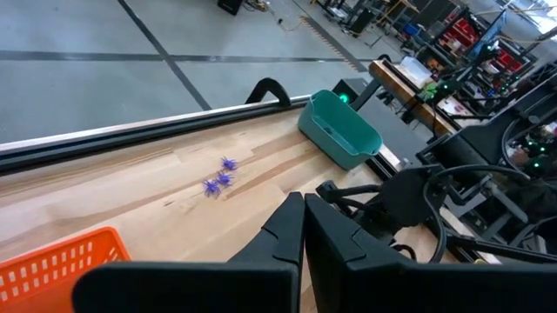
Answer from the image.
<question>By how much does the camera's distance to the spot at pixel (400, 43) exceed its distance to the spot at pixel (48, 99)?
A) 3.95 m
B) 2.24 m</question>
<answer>A) 3.95 m</answer>
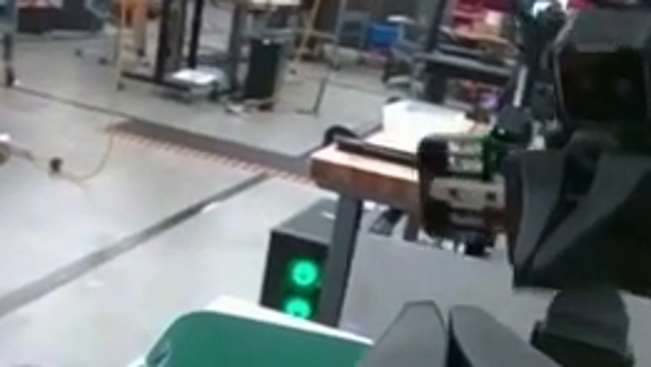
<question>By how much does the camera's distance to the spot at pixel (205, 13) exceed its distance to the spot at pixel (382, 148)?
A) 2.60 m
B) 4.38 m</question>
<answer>B) 4.38 m</answer>
